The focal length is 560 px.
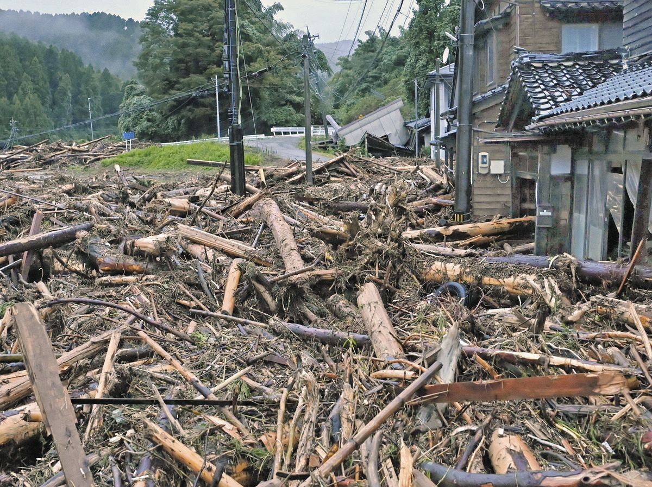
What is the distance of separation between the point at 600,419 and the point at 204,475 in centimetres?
278

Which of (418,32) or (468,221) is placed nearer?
(468,221)

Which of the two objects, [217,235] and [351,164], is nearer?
[217,235]

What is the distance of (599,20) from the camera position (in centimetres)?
1435

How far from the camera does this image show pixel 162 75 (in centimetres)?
4400

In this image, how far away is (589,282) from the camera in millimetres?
7133

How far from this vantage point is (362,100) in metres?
50.2

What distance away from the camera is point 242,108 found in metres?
44.1

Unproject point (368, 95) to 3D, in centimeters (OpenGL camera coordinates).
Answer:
(412, 1445, -5431)

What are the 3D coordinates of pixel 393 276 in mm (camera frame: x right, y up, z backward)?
(920, -454, -7617)

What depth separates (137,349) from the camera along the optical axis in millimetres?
5543

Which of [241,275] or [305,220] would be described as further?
[305,220]

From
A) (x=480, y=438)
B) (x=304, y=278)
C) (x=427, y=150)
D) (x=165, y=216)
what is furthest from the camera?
(x=427, y=150)

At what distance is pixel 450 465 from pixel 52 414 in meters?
2.47

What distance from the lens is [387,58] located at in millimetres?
54406

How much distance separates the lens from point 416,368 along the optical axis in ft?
14.2

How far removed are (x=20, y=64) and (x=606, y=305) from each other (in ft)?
290

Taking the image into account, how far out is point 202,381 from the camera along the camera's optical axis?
503 cm

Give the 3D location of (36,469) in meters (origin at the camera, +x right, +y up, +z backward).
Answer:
(-2.04, -1.60, -3.92)

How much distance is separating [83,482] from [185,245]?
575cm

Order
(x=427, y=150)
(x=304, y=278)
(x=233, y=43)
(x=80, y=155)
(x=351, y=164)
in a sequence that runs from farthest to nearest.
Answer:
(x=427, y=150)
(x=80, y=155)
(x=351, y=164)
(x=233, y=43)
(x=304, y=278)

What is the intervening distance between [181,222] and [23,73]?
7957 centimetres

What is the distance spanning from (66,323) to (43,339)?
369 cm
